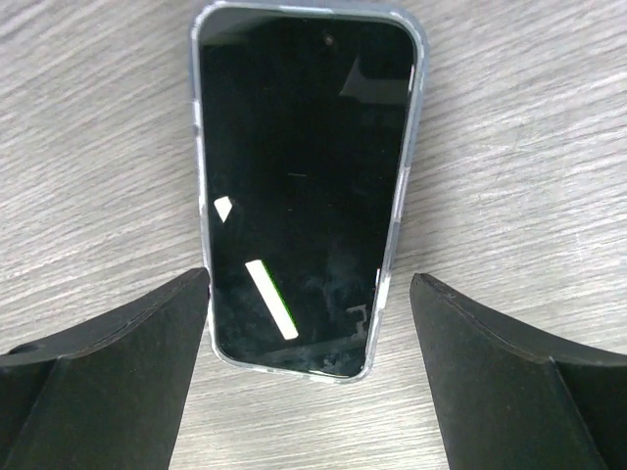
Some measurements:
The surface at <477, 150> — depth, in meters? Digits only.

0.134

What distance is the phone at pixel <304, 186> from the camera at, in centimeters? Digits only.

13.8

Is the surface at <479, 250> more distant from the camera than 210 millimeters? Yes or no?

No.

